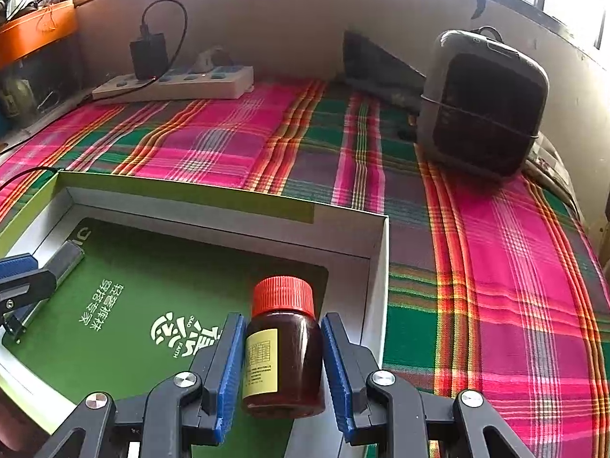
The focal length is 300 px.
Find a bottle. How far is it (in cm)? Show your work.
Position in the image: (283, 343)
Edges: (245, 347), (322, 347)
Apparent size = 322 - 245 = 77 px
Physical size ≈ 2.7 cm
Distance = focal length * physical size / apparent size = 300 * 2.7 / 77 = 10.5 cm
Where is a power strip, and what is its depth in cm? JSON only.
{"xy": [224, 82], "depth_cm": 32.7}
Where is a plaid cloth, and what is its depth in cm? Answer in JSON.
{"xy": [499, 301], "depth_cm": 15.2}
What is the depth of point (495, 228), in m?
0.20
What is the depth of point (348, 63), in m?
0.36
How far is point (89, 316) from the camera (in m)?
0.14
